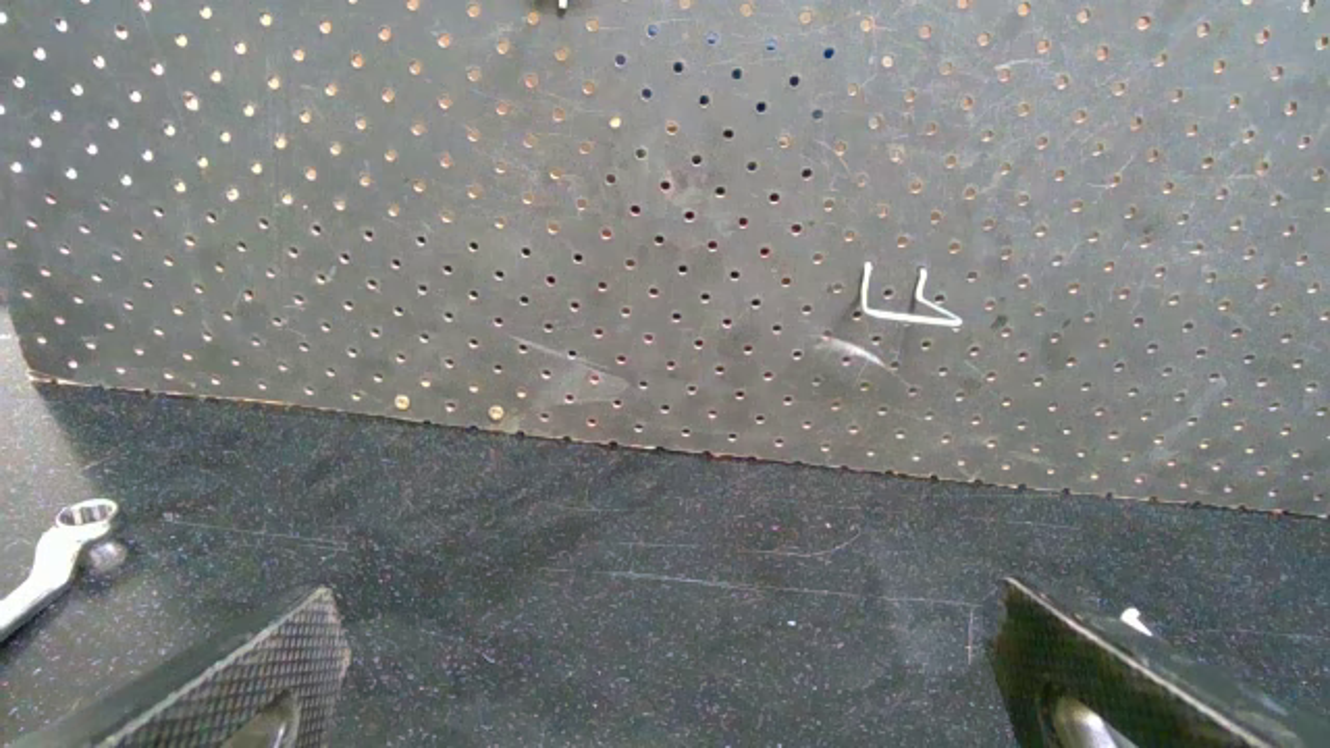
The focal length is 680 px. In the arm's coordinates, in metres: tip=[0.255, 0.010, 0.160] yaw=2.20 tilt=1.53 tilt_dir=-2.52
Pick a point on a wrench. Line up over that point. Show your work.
Wrench: pixel (86, 518)
Going straight down, the gripper lands: below the image
Offset right in the image ≈ -0.242 m
Offset up in the image ≈ 0.143 m
Image right, in the arm's axes = (cos(yaw), sin(yaw)) = (cos(2.20), sin(2.20)) = (-0.589, 0.808)
Image up, in the arm's axes = (-sin(yaw), cos(yaw)) = (-0.808, -0.589)
Move = offset right × image right + offset up × image up = -0.242 × (-0.589, 0.808) + 0.143 × (-0.808, -0.589) = (0.027, -0.280) m
Goal = tip + move = (0.255, 0.010) + (0.027, -0.280) = (0.282, -0.270) m
Distance to move = √(0.027² + (-0.280)²) = 0.281 m
Lined up to begin with (within 0.02 m)? 0.281 ≥ 0.02, so no
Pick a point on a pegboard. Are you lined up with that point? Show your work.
Pegboard: pixel (491, 215)
Going straight down, the gripper lands: below the image
Offset right in the image ≈ -0.092 m
Offset up in the image ≈ 0.251 m
Image right, in the arm's axes = (cos(yaw), sin(yaw)) = (cos(2.20), sin(2.20)) = (-0.589, 0.808)
Image up, in the arm's axes = (-sin(yaw), cos(yaw)) = (-0.808, -0.589)
Move = offset right × image right + offset up × image up = -0.092 × (-0.589, 0.808) + 0.251 × (-0.808, -0.589) = (-0.149, -0.222) m
Goal = tip + move = (0.255, 0.010) + (-0.149, -0.222) = (0.106, -0.212) m
Distance to move = √((-0.149)² + (-0.222)²) = 0.267 m
Lined up (within 0.02 m)? 0.267 ≥ 0.02, so no
